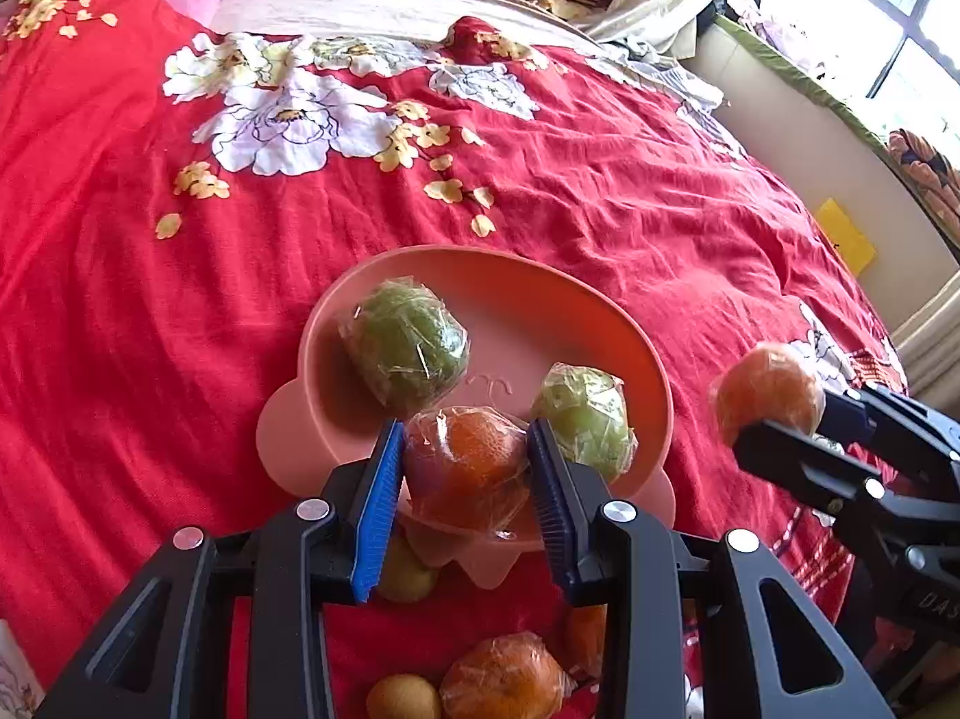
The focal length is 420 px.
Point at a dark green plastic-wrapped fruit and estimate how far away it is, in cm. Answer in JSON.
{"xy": [404, 342], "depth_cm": 14.9}
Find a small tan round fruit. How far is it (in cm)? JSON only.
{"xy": [408, 581], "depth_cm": 11.9}
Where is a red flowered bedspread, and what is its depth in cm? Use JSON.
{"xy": [146, 194], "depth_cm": 18.6}
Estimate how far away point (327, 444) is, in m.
0.135
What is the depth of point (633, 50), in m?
1.303
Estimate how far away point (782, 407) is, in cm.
10.0
